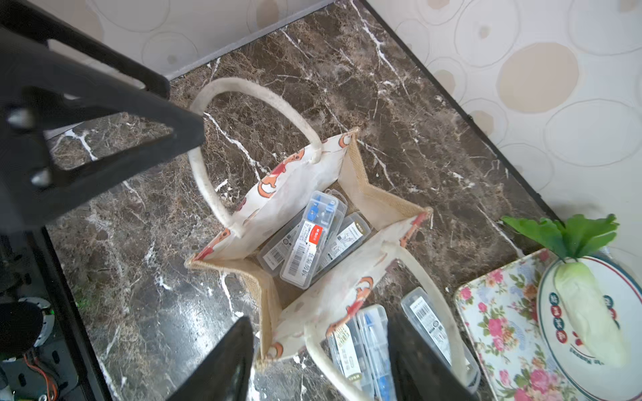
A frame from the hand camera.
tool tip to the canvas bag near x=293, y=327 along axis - 0.096m
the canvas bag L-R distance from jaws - Left by 0.030m
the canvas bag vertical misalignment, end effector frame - Down by 0.135m
